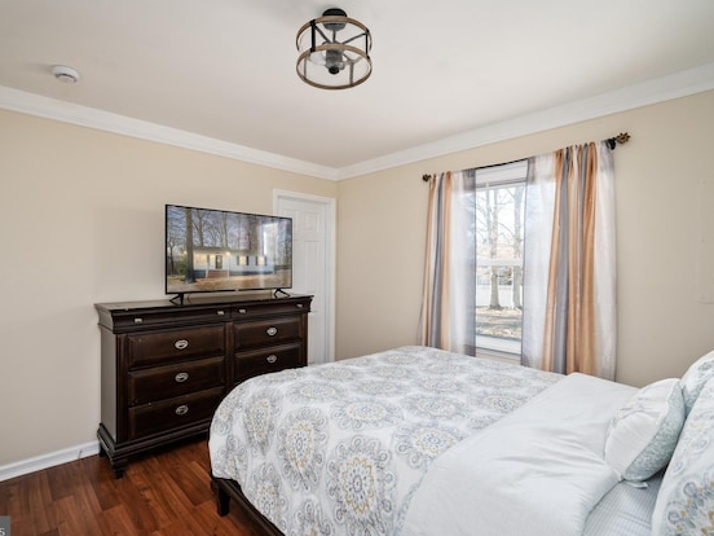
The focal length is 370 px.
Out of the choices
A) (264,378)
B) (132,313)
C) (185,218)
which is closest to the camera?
(264,378)

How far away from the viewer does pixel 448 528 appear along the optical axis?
1.06m

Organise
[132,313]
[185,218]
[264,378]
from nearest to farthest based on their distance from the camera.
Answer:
[264,378], [132,313], [185,218]

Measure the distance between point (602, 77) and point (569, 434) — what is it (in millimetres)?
2121

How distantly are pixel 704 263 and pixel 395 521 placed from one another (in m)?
2.32

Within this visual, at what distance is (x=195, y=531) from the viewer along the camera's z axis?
71.8 inches

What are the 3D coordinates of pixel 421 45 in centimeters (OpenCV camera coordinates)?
(33, -116, 194)

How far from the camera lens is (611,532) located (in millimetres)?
970

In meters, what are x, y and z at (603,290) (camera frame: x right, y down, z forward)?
(1.62, 0.15, 2.53)

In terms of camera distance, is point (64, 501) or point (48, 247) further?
point (48, 247)

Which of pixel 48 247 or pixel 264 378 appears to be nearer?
pixel 264 378

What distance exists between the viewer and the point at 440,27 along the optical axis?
1.80 m

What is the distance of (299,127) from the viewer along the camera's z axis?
3016 mm

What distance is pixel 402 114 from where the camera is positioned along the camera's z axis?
2.82 meters

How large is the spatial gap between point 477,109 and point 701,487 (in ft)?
8.31

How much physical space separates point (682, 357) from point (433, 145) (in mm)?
2377

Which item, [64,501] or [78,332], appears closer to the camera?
[64,501]

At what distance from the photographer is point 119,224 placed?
2.73m

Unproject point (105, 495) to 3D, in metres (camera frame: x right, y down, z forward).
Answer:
(-1.50, 1.35, 2.09)

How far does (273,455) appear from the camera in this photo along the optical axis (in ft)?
5.20

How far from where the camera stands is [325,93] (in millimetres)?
2434

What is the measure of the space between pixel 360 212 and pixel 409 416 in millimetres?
2888

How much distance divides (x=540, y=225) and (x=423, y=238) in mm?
1038
